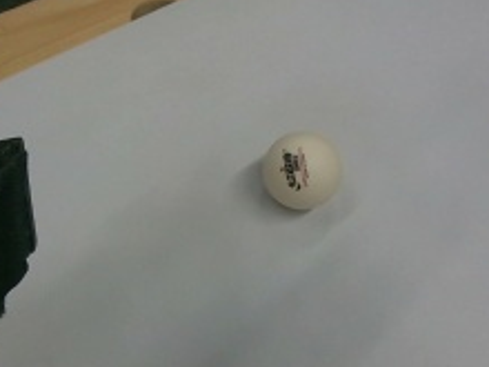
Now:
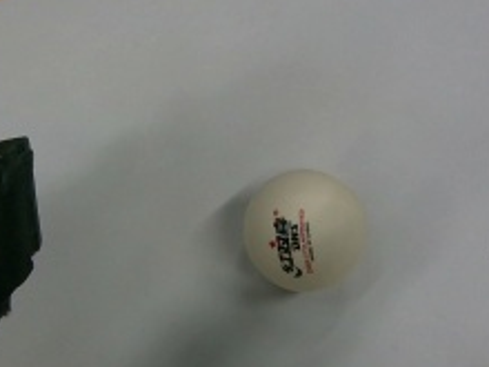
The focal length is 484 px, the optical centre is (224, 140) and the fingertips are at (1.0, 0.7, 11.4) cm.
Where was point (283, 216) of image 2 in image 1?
[288, 152]
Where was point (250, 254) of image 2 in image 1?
[266, 187]
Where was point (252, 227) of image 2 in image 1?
[268, 170]
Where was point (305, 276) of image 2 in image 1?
[303, 189]
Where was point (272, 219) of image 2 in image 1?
[281, 154]
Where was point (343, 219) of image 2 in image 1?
[329, 162]
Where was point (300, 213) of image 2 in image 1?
[299, 149]
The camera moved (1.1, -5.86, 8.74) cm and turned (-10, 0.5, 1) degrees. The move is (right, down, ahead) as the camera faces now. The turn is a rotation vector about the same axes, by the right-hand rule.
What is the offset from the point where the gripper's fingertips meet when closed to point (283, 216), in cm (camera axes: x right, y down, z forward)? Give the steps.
In image 1: (288, 152)
Lens distortion: small
Corrected for the turn = (288, 152) rotated by (10, -0.5, -1) degrees = (284, 66)
Shift in y = 66 - 216 = -150 px
Pixels from centre = 66 - 140 = -74 px
Depth = (focal length * move down - pixels from centre * move ahead) / shift = (484 * (-5.86) - (-74) * 8.74) / (-150) = (-2836.24 - (-646.76)) / (-150) = -2189.48 / (-150) = 14.6 cm
Right of the camera = (x - centre x) * depth / focal length = (283 - 224) * 14.6 / 484 = 1.8 cm
Down from the camera = (y - centre y) * depth / focal length = (216 - 140) * 14.6 / 484 = 2.3 cm
Offset = (right, down, depth) - fingertips = (1.8, 2.3, 14.6) - (1.0, 0.7, 11.4) = (0.8, 1.6, 3.2) cm
Between the fingers? no
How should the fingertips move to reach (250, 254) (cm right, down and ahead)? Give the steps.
In image 1: (266, 187)
Lens distortion: small
Corrected for the turn = (266, 187) rotated by (10, -0.5, -1) degrees = (262, 102)
Shift in y = 102 - 254 = -152 px
Pixels from centre = 102 - 140 = -38 px
Depth = (focal length * move down - pixels from centre * move ahead) / shift = (484 * (-5.86) - (-38) * 8.74) / (-152) = (-2836.24 - (-332.12)) / (-152) = -2504.12 / (-152) = 16.5 cm
Right of the camera = (x - centre x) * depth / focal length = (250 - 224) * 16.5 / 484 = 0.9 cm
Down from the camera = (y - centre y) * depth / focal length = (254 - 140) * 16.5 / 484 = 3.9 cm
Offset = (right, down, depth) - fingertips = (0.9, 3.9, 16.5) - (1.0, 0.7, 11.4) = (-0.1, 3.2, 5.1) cm
Between the fingers? no
